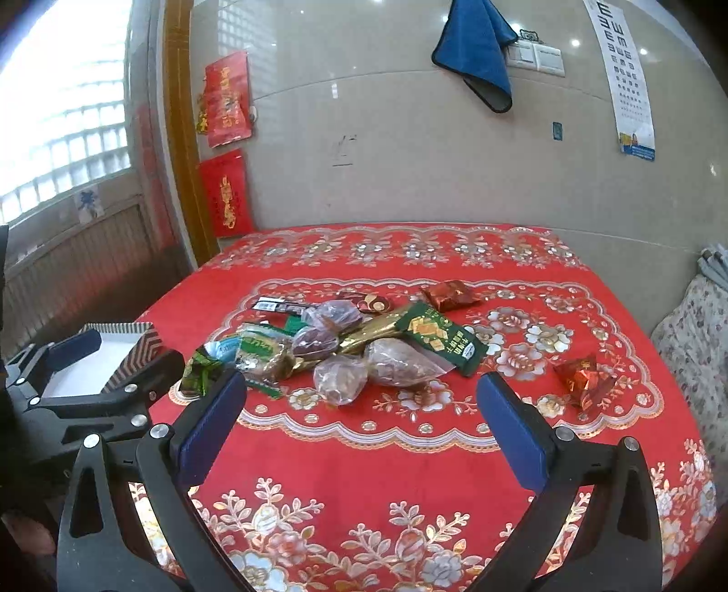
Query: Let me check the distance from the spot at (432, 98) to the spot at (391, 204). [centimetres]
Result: around 29.9 centimetres
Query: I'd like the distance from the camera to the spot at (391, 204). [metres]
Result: around 0.686 metres
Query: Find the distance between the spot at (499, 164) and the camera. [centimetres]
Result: around 57.2 centimetres
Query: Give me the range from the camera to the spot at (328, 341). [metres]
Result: around 0.252 metres
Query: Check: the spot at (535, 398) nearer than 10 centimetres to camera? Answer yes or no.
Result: no
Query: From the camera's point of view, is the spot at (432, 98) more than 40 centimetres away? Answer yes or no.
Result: yes
